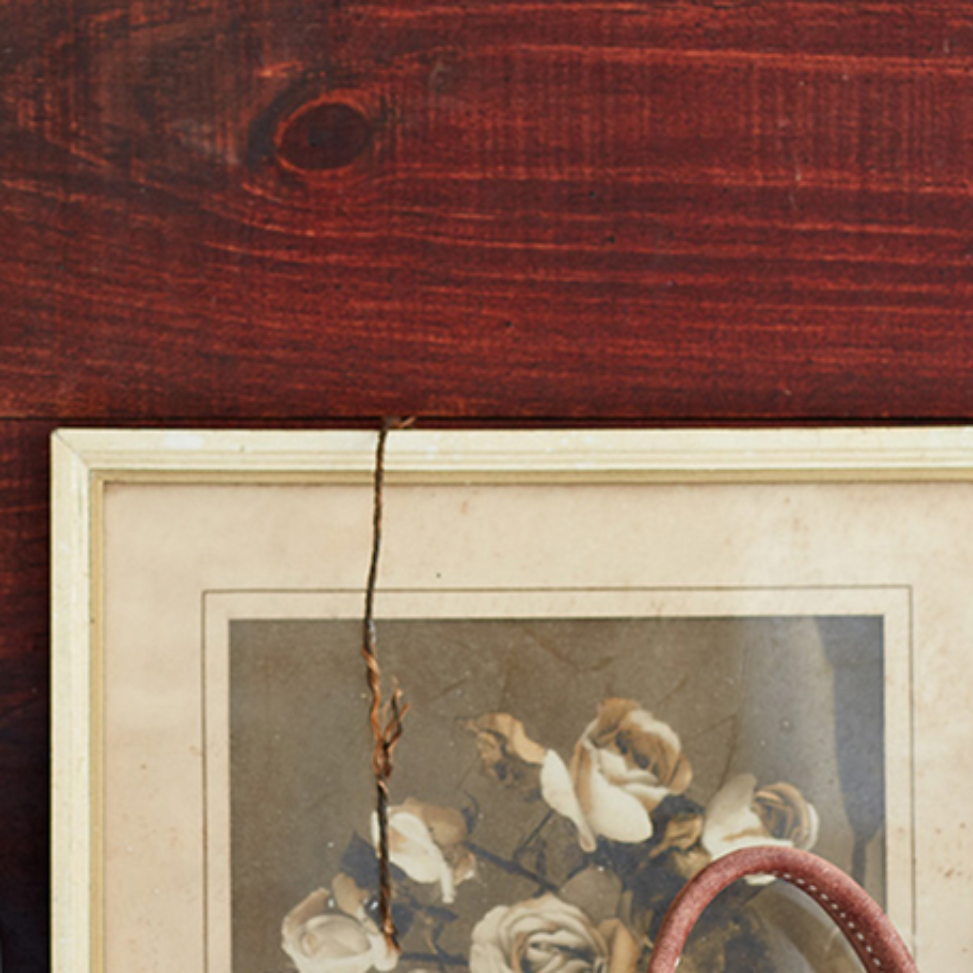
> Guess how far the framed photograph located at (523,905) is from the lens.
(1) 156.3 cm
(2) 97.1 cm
2
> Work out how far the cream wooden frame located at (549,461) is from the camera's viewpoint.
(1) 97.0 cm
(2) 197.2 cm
1
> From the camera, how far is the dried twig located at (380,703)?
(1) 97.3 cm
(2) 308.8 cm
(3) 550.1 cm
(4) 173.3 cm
1
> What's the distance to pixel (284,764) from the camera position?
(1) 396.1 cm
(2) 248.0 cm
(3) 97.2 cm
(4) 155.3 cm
3
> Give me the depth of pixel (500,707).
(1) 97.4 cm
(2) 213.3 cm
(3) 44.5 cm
1
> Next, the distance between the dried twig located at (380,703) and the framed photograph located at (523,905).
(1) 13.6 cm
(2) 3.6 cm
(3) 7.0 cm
3
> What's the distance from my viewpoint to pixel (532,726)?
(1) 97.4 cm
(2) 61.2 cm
1
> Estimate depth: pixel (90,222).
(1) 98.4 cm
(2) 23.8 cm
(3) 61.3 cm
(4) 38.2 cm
1
